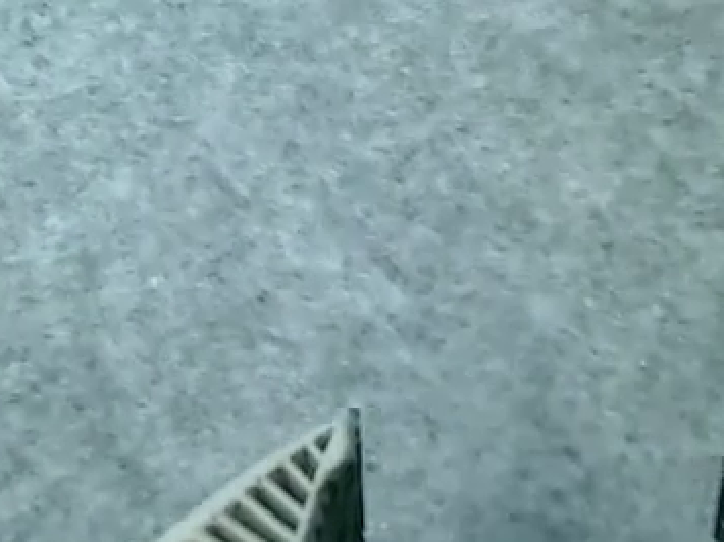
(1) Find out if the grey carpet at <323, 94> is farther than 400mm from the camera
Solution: no
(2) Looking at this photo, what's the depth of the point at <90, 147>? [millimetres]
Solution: 207mm.
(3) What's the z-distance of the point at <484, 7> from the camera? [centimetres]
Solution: 19.7cm or so.
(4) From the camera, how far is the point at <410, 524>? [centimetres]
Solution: Roughly 16.2cm.
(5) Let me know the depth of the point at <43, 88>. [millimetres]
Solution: Maybe 216mm.
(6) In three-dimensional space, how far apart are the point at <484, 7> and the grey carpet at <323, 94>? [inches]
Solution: The distance is about 1.6in.
